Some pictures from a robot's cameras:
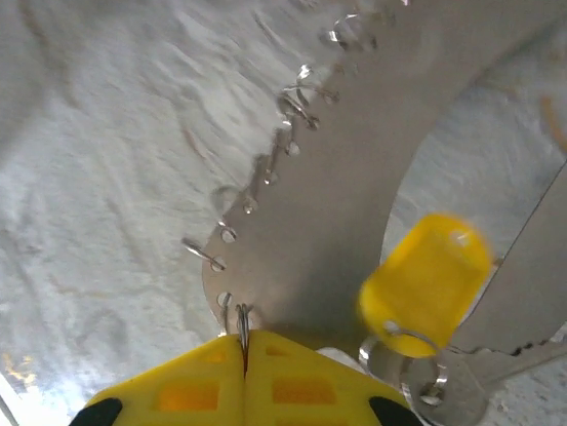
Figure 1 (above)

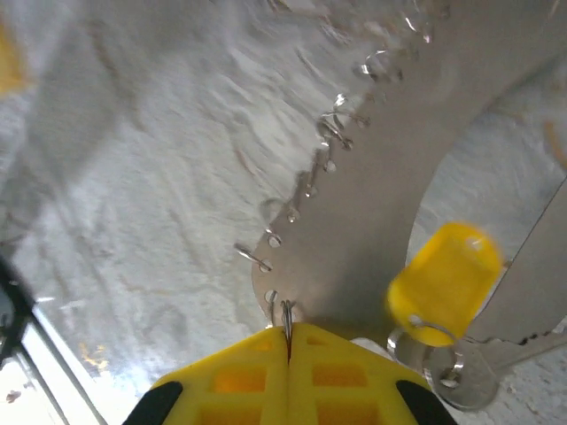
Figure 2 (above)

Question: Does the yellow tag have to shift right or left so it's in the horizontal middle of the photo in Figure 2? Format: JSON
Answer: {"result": "left"}

